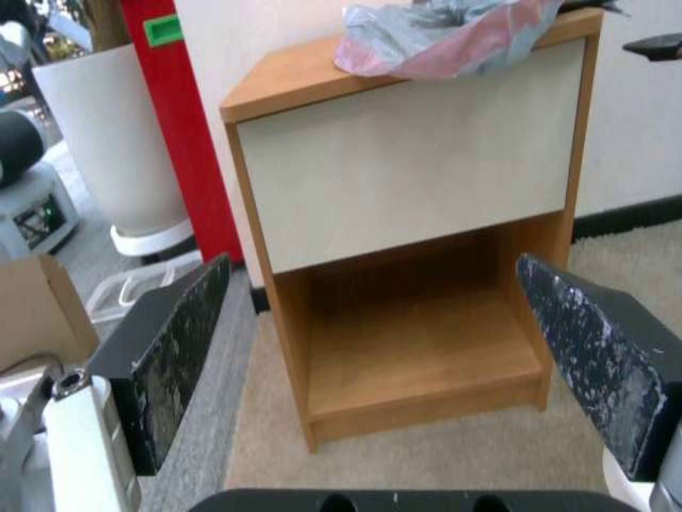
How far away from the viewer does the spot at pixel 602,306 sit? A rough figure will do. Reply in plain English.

Roughly 83 mm from the viewpoint.

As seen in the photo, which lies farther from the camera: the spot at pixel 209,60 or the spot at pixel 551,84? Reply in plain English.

The spot at pixel 209,60 sits farther back.

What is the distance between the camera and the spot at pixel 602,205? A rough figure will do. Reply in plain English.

Roughly 786 mm.

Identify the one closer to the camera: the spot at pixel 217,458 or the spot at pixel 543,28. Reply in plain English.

The nearer one is the spot at pixel 543,28.

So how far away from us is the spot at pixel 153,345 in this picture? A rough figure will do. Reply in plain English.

It's about 78 mm away.

